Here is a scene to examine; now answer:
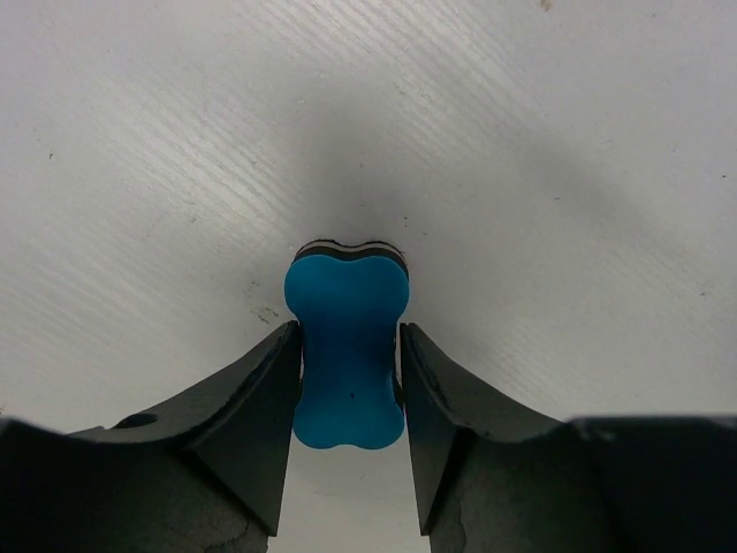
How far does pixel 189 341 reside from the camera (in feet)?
0.540

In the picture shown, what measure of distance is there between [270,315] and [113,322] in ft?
0.187

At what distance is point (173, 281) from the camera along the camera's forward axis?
0.513 feet

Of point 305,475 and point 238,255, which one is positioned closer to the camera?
point 238,255

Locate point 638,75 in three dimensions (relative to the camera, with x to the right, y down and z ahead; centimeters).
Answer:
(8.1, -6.1, 13.3)

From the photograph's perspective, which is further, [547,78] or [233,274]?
[233,274]

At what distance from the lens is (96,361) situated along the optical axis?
0.550 ft

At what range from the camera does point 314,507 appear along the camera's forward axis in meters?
0.194

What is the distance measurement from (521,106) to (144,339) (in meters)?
0.150

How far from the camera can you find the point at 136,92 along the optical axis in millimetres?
134

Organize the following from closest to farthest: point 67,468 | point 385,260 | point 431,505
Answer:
point 67,468 < point 431,505 < point 385,260

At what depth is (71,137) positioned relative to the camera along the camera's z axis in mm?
139

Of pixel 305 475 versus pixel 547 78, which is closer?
pixel 547 78

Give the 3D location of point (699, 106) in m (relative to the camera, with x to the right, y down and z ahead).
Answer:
(0.101, -0.053, 0.136)

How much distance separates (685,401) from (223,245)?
183 mm

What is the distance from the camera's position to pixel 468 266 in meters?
0.155

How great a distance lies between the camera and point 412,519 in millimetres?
197

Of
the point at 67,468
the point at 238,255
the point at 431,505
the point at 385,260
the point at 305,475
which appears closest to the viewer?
the point at 67,468

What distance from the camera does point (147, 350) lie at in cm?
16.6

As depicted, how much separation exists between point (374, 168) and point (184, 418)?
0.314 ft

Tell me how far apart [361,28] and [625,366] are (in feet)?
0.491

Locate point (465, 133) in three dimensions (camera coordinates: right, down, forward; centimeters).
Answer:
(3.1, -4.6, 13.9)

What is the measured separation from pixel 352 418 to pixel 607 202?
0.108m
